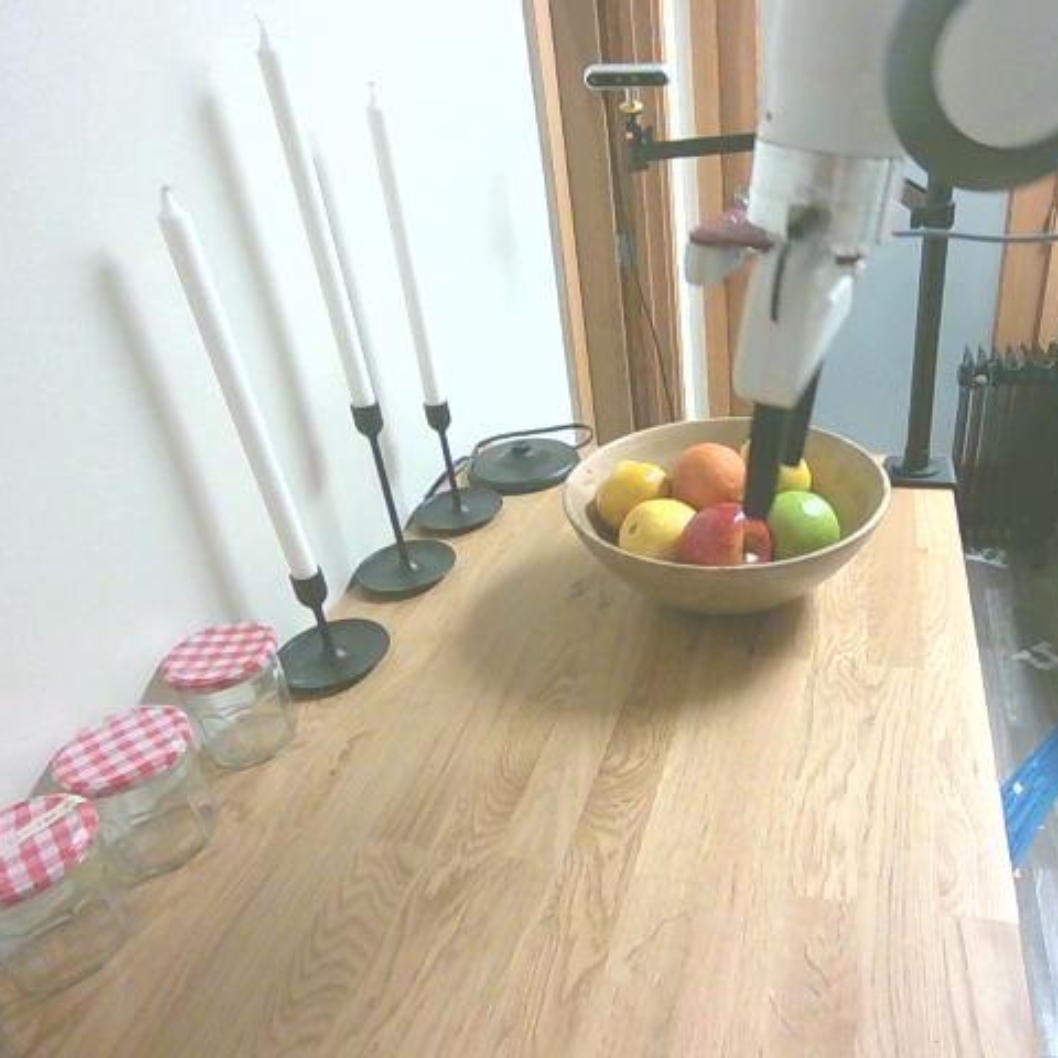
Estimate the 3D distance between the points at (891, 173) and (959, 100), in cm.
12.2
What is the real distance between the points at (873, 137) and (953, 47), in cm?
11.3
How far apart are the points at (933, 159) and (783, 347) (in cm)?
11.5
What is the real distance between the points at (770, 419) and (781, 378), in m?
0.059
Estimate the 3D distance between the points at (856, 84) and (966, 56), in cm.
10.9
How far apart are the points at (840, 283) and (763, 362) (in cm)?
12.9
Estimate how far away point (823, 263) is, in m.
0.470
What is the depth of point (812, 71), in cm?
45.1
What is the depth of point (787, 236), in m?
0.443
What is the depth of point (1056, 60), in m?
0.343
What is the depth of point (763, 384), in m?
0.474
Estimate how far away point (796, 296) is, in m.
0.453
